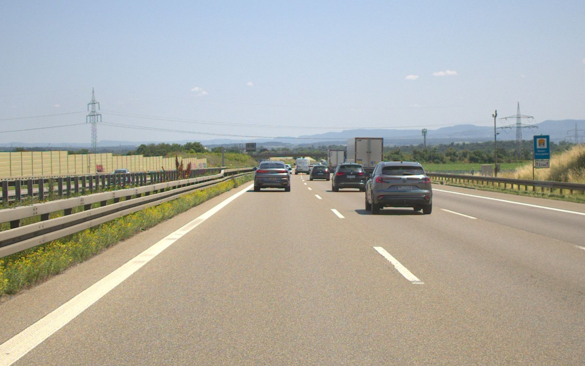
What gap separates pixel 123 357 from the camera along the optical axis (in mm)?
8951

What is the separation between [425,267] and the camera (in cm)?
1687

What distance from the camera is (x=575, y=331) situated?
1054 cm

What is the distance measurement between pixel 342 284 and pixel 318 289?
0.63 m

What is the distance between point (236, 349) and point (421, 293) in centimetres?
458

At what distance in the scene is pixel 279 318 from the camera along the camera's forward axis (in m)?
11.2

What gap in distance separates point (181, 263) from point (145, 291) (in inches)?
138

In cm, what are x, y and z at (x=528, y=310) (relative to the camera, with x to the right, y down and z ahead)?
(241, 129, 1181)

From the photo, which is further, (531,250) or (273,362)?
(531,250)

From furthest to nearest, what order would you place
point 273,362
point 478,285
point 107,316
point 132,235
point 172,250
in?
point 132,235, point 172,250, point 478,285, point 107,316, point 273,362

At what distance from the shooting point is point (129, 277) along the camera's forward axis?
14920mm

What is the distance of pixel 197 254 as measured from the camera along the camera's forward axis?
60.7 feet

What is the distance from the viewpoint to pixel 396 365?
8696mm

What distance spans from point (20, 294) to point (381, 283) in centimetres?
440

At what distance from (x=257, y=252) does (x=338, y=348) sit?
1000cm

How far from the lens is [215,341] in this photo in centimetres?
981

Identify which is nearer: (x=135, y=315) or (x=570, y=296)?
(x=135, y=315)

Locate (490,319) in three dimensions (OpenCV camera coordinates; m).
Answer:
(1.94, 1.32, 11.26)

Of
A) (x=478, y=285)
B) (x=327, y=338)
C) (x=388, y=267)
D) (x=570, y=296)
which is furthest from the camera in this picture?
(x=388, y=267)

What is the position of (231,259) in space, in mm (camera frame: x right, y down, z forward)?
(-942, 1170, 17844)

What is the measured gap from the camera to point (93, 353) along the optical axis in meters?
9.07

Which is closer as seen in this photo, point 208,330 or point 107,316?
point 208,330

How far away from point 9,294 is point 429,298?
466 cm
